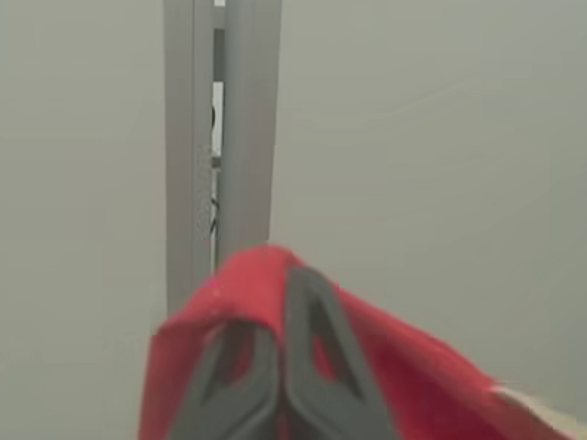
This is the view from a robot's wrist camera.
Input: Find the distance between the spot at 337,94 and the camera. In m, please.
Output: 0.483 m
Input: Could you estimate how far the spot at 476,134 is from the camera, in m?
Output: 0.524 m
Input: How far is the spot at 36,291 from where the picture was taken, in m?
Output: 0.462 m
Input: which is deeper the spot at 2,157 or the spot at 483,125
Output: the spot at 483,125
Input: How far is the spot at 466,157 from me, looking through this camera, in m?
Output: 0.528 m
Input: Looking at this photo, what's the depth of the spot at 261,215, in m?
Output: 0.499 m
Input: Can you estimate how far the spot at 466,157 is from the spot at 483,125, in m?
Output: 0.026 m
